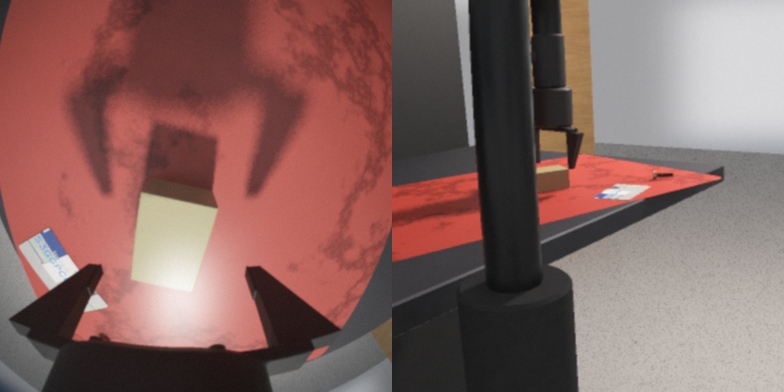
[request] Looking at this photo, what's the depth of pixel (x=127, y=144) (inches)?
[reply] 4.7 inches
[request] Pixel (x=336, y=93): more than 1.8 inches from the lens or not?
[reply] yep
[request] Which sits closer to the camera, the block at (x=171, y=234) or pixel (x=22, y=261), in this frame?
[reply] the block at (x=171, y=234)
[request] What distance separates the card at (x=54, y=263) from the camera (inches)?
[reply] 5.7 inches
